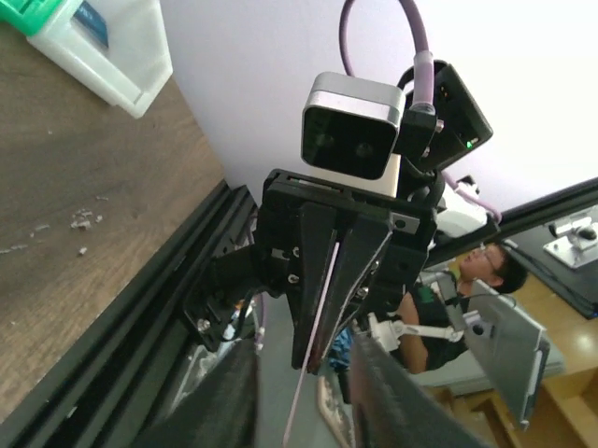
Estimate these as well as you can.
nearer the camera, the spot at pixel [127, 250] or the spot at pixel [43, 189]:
the spot at pixel [43, 189]
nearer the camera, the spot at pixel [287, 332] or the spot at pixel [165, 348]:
the spot at pixel [165, 348]
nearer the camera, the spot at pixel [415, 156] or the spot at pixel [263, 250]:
the spot at pixel [415, 156]
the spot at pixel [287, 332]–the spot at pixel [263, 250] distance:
42 centimetres
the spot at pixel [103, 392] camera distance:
27 centimetres
